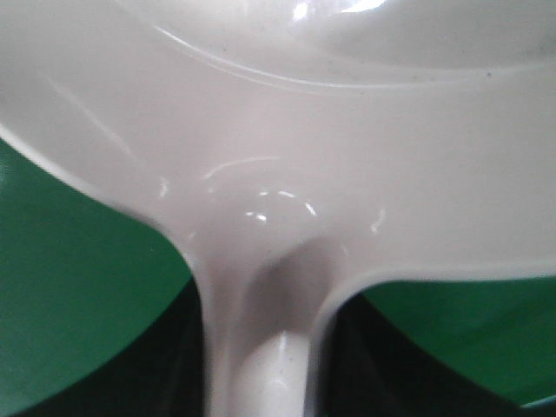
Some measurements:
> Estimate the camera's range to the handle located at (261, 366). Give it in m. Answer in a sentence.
Along the camera's viewing axis, the handle located at (261, 366) is 0.105 metres out.
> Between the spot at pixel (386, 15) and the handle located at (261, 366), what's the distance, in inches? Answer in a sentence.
Measured in 3D, the distance from the spot at pixel (386, 15) to the handle located at (261, 366) is 3.7 inches.
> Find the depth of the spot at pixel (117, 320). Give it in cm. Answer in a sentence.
The spot at pixel (117, 320) appears at a camera distance of 24.0 centimetres.
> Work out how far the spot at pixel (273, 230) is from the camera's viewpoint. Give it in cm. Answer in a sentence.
From the viewpoint of this photo, the spot at pixel (273, 230) is 11.0 centimetres away.
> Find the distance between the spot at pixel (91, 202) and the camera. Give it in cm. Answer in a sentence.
The spot at pixel (91, 202) has a depth from the camera of 19.7 centimetres.
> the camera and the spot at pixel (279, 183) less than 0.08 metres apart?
No
